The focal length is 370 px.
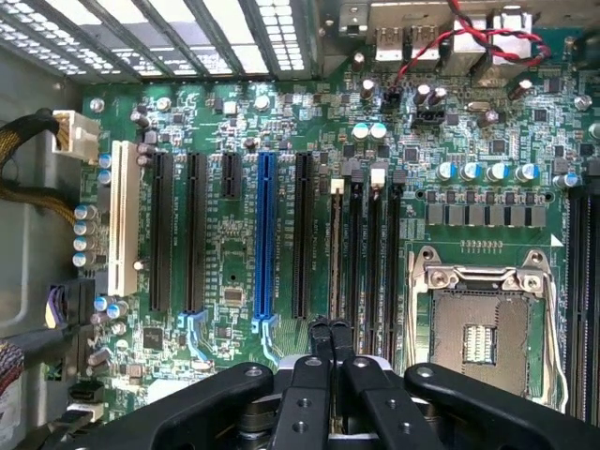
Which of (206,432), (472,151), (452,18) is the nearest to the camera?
(206,432)

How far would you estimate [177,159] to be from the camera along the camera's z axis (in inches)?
8.43

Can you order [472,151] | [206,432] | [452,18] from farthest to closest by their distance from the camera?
[472,151] > [452,18] > [206,432]

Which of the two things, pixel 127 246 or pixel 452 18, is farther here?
pixel 127 246

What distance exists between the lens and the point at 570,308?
19.0 centimetres

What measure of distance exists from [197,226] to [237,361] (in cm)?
8.0

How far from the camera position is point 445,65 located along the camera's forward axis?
0.613 ft

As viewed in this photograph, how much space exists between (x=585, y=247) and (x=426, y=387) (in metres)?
0.15

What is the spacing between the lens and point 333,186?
184 millimetres

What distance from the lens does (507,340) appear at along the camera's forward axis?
7.59 inches

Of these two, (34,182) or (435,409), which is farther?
(34,182)

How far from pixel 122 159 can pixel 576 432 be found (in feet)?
0.70

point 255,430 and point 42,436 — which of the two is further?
point 42,436

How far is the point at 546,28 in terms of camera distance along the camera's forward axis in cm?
18.2

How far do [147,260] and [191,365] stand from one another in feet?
0.22

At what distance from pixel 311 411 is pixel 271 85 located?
0.18 meters

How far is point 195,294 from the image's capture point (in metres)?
0.21

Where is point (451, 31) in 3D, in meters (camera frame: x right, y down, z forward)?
(0.073, -0.095, 0.176)

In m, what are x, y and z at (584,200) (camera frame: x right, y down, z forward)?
(0.146, -0.015, 0.187)

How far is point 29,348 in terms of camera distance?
0.15 metres

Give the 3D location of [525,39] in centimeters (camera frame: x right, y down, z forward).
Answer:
(10.3, -8.7, 16.7)

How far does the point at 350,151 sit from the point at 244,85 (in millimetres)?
72

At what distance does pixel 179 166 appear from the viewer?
0.704ft
